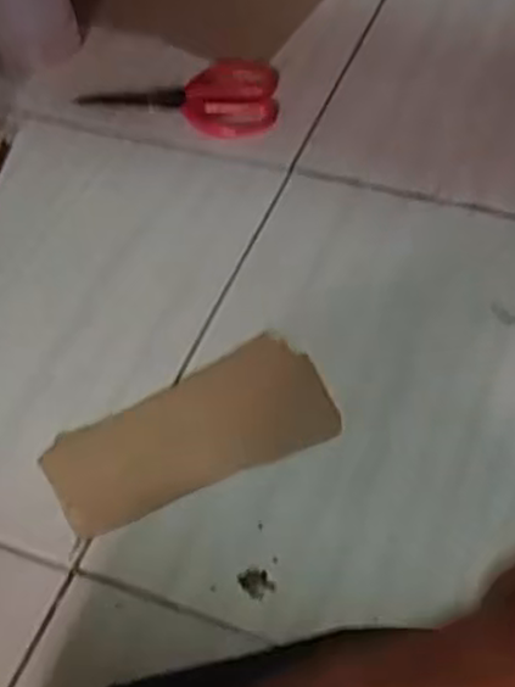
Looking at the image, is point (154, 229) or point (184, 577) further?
point (154, 229)

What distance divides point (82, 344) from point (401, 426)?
0.254 m

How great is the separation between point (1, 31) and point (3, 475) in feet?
1.653

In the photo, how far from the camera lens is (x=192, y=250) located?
2.498 ft

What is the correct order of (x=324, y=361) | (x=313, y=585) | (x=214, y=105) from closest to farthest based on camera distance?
1. (x=313, y=585)
2. (x=324, y=361)
3. (x=214, y=105)

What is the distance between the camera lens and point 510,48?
0.897 m

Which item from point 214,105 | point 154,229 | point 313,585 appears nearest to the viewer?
point 313,585

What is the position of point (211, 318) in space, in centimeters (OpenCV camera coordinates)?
(-3.5, -1.8, 68.8)

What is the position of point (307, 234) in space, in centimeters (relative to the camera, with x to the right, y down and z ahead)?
(3.9, -8.4, 72.4)

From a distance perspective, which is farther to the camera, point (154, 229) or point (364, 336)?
point (154, 229)

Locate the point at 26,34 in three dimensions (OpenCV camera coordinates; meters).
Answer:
(-0.232, -0.307, 0.938)

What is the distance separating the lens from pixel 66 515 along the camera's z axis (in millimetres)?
614

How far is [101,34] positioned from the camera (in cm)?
99.0

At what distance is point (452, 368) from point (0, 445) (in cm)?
33.0

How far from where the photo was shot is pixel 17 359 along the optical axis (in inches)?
27.71

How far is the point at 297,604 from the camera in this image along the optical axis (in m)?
0.559

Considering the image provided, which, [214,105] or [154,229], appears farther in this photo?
[214,105]

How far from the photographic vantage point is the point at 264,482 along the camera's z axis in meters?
0.610

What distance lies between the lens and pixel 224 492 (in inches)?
23.94

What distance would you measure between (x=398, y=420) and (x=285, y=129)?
0.344m

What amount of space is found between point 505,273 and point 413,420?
0.149m

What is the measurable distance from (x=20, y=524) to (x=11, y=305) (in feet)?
0.677

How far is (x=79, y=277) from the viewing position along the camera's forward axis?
2.479 ft
